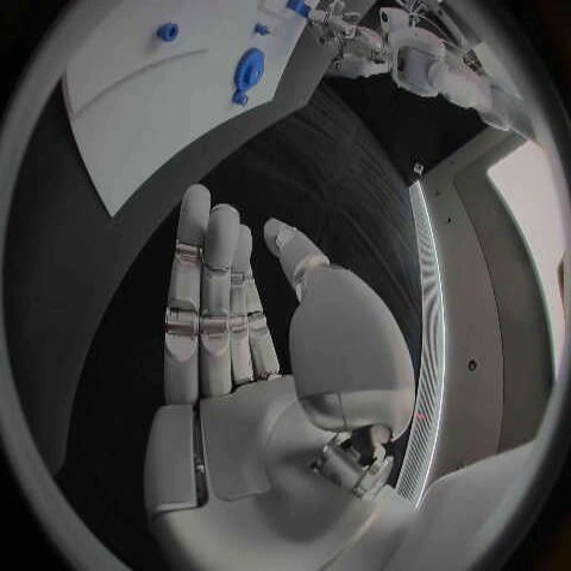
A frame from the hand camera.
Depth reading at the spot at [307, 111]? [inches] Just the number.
41
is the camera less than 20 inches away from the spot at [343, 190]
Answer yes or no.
no
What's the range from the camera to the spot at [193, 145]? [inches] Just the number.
8
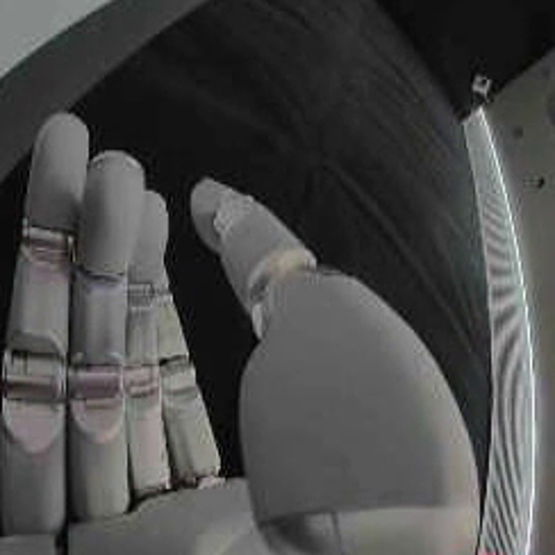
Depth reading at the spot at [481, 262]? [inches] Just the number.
57
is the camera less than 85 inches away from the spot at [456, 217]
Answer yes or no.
yes
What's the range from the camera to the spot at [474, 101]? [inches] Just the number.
82
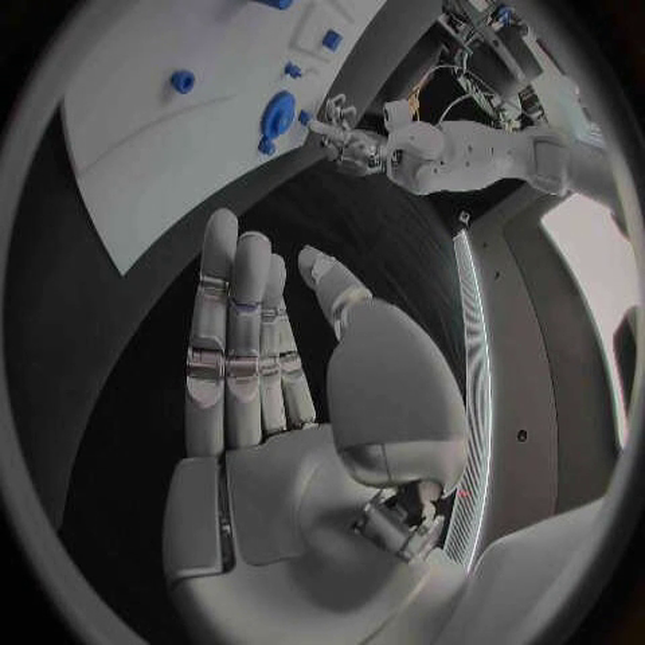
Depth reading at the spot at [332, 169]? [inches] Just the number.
39
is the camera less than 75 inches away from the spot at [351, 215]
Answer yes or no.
yes
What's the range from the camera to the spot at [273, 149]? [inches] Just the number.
8
